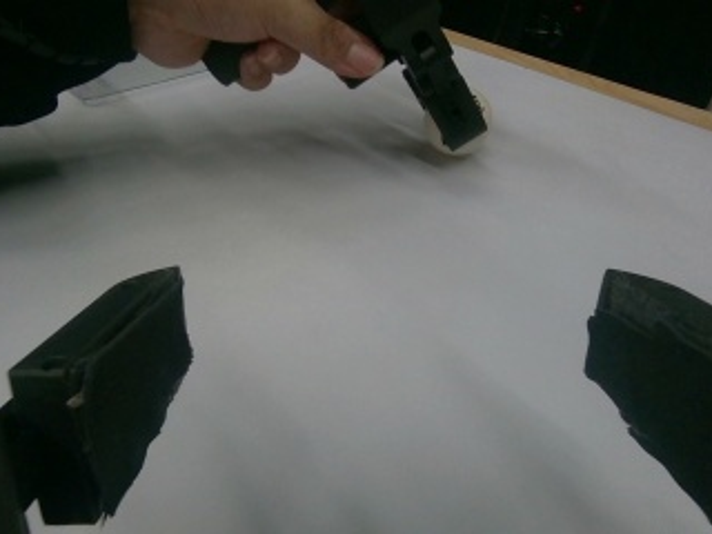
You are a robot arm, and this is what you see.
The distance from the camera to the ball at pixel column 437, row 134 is 29 cm.
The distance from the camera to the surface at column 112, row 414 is 7 cm.
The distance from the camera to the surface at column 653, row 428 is 8 cm.
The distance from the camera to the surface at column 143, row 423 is 7 cm.
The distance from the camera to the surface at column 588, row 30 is 138 cm.
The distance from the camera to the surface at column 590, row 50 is 141 cm.
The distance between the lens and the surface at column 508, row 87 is 39 cm.
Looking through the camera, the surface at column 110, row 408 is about 7 cm away.
